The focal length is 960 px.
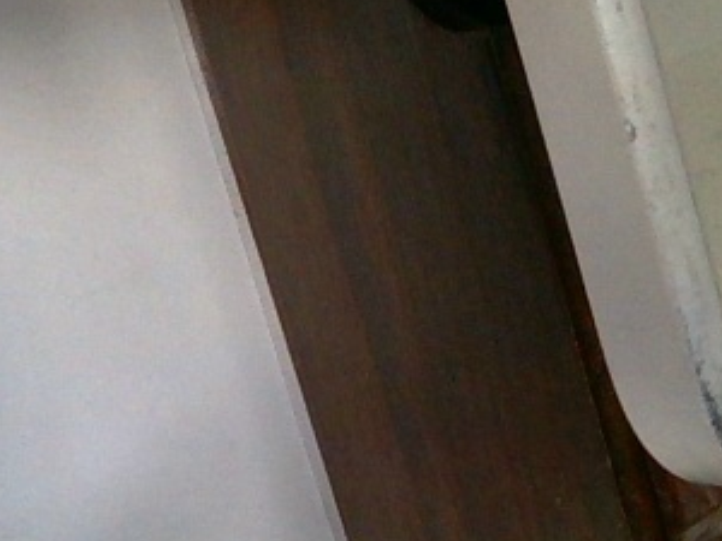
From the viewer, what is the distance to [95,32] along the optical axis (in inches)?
9.61

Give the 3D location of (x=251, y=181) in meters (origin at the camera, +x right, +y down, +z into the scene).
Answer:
(-0.029, -0.023, 0.248)

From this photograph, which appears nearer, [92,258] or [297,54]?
[297,54]

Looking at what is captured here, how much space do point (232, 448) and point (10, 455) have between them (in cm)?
5.8

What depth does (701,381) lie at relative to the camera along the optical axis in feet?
0.354

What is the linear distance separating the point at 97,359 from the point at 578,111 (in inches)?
6.38

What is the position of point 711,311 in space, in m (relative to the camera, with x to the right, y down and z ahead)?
(0.038, 0.004, 0.109)

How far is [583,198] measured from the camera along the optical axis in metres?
0.112

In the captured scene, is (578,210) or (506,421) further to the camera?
(506,421)

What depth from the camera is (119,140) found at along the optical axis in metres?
0.245

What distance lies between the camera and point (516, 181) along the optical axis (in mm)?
164

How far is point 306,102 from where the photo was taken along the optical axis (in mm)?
212

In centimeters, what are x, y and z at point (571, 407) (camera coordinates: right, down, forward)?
(3.6, 2.4, 16.9)

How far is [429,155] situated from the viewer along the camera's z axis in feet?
0.592

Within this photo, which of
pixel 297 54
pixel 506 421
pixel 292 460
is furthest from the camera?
pixel 292 460

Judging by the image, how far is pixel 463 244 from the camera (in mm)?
180

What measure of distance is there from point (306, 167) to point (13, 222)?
2.93 inches

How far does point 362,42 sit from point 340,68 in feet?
0.035

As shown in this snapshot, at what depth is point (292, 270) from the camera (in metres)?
0.243

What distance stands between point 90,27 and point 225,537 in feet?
0.455

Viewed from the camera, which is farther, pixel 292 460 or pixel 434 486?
pixel 292 460

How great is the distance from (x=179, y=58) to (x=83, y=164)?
4.1 cm

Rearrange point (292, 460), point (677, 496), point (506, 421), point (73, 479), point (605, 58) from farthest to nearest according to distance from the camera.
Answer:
1. point (292, 460)
2. point (73, 479)
3. point (506, 421)
4. point (677, 496)
5. point (605, 58)
